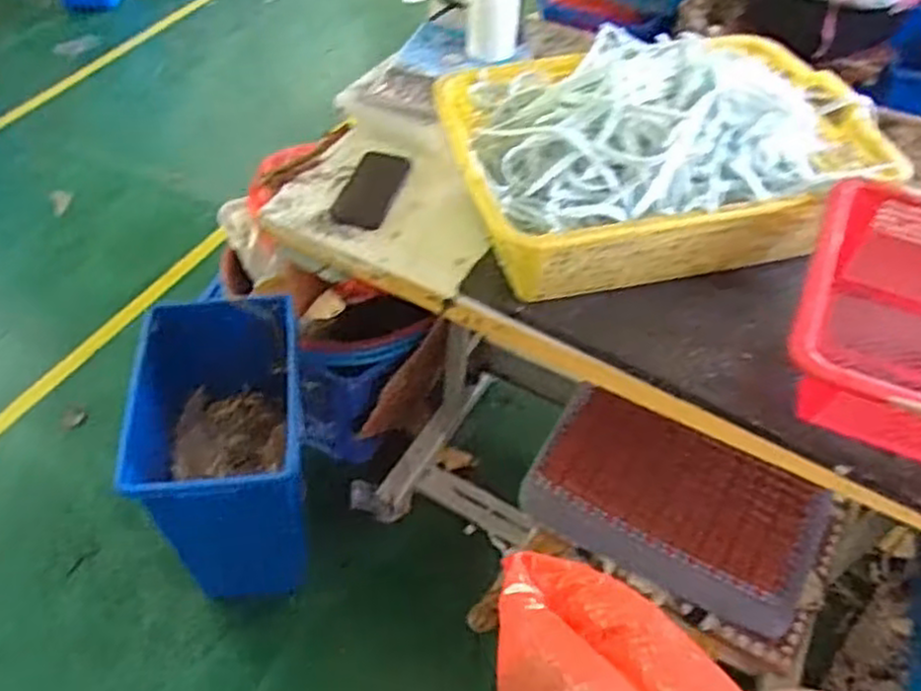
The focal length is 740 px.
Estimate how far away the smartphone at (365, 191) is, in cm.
106.1
